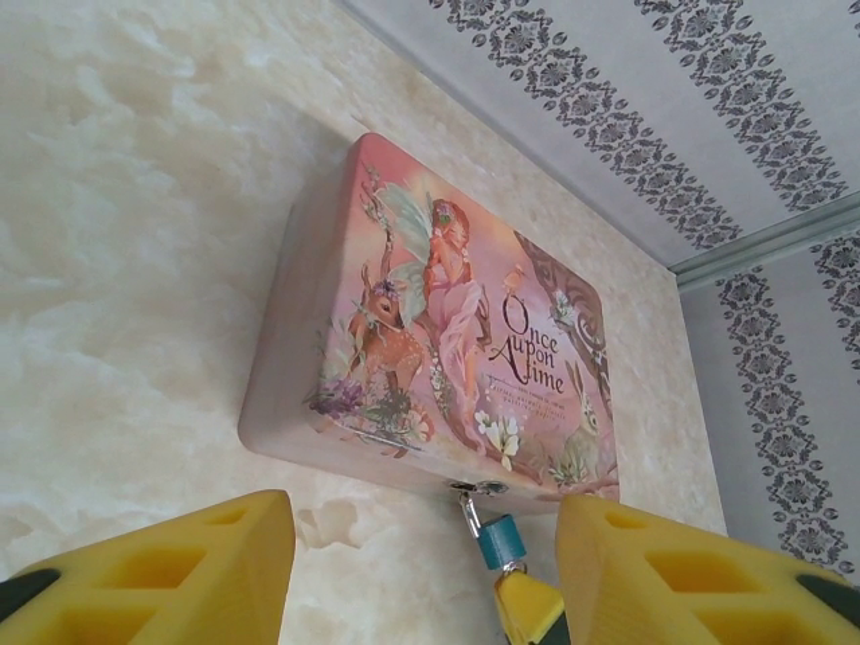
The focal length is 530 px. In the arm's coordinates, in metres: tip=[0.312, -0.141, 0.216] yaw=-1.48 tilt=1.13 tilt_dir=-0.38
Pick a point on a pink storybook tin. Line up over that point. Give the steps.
Pink storybook tin: at (432, 352)
Where the gripper would land: (98, 563)
Gap right in the image ≈ 0.110 m
Gap up in the image ≈ 0.104 m
Image right, in the arm's axes = (cos(yaw), sin(yaw)) = (cos(-1.48), sin(-1.48)) = (0.091, -0.996)
Image up, in the arm's axes = (-sin(yaw), cos(yaw)) = (0.996, 0.091)
Move = gap right × image right + gap up × image up = 0.110 × (0.091, -0.996) + 0.104 × (0.996, 0.091) = (0.114, -0.100) m
Target = tip + move = (0.312, -0.141) + (0.114, -0.100) = (0.426, -0.241) m
Distance to move = √(0.114² + (-0.100)²) = 0.152 m
Lined up already (within 0.02 m)? 0.152 ≥ 0.02, so no
